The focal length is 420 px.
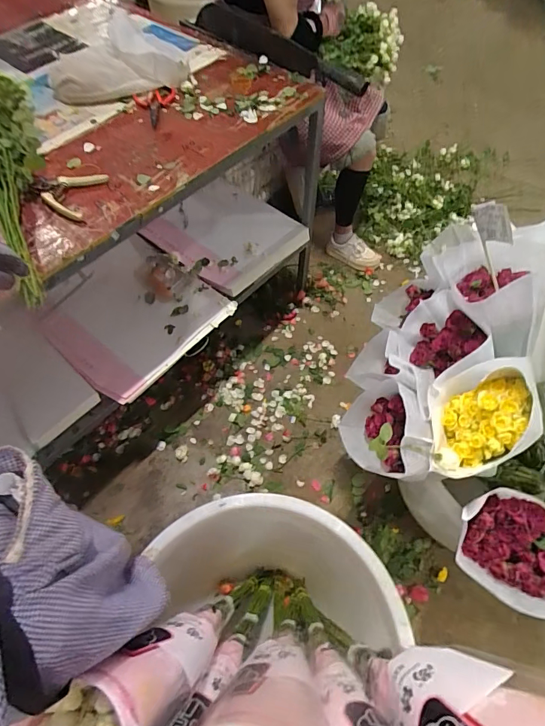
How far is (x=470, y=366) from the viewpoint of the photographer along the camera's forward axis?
2.427 ft

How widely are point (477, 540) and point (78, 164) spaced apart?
108.6cm

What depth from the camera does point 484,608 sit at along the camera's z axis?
3.854 ft

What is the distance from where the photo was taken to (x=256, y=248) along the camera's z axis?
4.331 ft

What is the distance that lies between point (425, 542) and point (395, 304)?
2.413 ft

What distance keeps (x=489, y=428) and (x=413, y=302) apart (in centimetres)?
37.7

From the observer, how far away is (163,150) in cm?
93.5

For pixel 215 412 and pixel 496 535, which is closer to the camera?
pixel 496 535

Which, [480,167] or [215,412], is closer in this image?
[215,412]

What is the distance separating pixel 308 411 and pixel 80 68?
115.9 cm

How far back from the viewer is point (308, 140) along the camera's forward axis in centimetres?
135.1

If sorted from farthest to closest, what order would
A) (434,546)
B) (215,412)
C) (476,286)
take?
(215,412) → (434,546) → (476,286)

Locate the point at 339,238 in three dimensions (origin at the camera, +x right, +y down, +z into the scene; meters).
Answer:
(0.275, -0.512, 1.716)

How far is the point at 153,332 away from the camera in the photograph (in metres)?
1.233

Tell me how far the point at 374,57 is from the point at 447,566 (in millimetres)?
1754

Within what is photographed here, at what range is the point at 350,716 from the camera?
2.127 feet

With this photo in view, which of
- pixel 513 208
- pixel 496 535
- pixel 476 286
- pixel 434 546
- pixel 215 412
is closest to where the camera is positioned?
pixel 496 535

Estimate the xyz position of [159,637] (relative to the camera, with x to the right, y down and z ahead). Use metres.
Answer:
(-0.197, 0.478, 0.732)

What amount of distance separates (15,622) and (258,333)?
51.72 inches

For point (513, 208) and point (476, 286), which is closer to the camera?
point (476, 286)

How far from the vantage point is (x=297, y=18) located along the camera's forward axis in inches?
47.43

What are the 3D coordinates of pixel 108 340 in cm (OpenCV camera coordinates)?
(-47.9, -6.6, 122.4)

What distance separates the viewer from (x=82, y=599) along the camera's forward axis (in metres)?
0.491
